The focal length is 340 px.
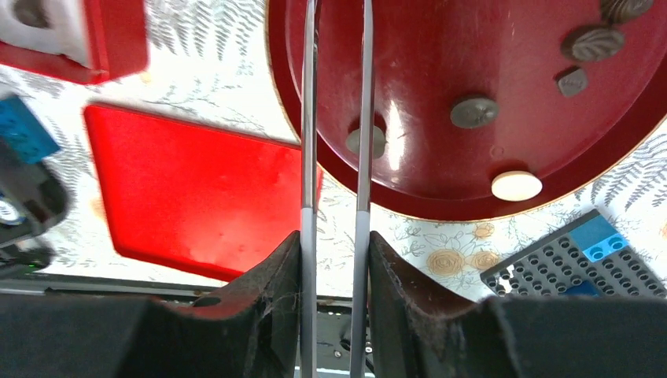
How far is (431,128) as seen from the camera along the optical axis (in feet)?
0.97

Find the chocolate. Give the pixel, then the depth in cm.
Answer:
(474, 111), 26.6 cm

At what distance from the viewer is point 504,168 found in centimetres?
30.6

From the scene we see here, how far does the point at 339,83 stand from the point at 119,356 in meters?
0.28

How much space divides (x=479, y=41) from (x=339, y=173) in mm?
155

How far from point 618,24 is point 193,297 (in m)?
0.52

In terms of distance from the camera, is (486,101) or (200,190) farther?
(200,190)

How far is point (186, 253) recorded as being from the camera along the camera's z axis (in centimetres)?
42.5

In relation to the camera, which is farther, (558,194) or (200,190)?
(200,190)

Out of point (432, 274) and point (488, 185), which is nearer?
point (488, 185)

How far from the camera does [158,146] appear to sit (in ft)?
1.15

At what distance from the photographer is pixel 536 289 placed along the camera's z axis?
356 mm

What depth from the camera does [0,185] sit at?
0.34 metres

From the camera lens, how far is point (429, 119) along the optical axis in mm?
293

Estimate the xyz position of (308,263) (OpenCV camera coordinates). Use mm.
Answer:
(-9, 22, 105)

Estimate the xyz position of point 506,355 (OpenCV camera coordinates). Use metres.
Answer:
(0.015, 0.014, 0.030)

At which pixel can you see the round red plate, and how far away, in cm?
[440,47], 26.3 cm

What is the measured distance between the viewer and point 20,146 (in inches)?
13.91

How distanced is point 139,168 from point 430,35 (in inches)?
12.66
